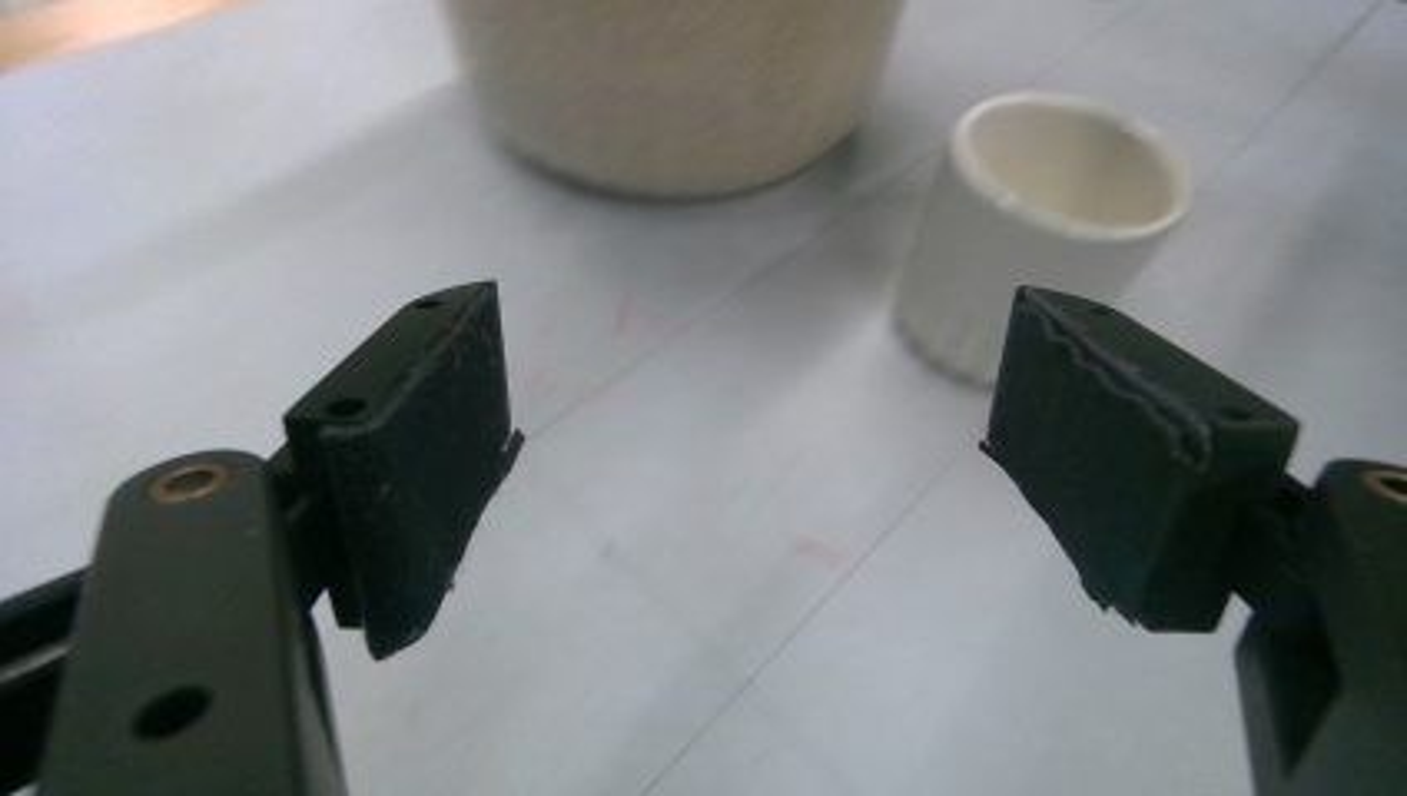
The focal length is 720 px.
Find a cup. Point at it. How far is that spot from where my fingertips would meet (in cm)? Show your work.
Where the fingertips would meet: pixel (735, 367), depth ≈ 10.8 cm
Cup: pixel (1056, 194), depth ≈ 22.4 cm
Ahead = object depth - fingertip depth = 22.4 - 10.8 = 11.6 cm
Right of the fingertips ≈ 10.5 cm
Down from the fingertips ≈ -5.9 cm
Straight-line distance = √(ahead² + right² + down²) = √(11.6² + 10.5² + (-5.9)²) = 16.7 cm
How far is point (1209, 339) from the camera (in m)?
0.25
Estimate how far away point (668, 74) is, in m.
0.22
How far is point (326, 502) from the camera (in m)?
0.08
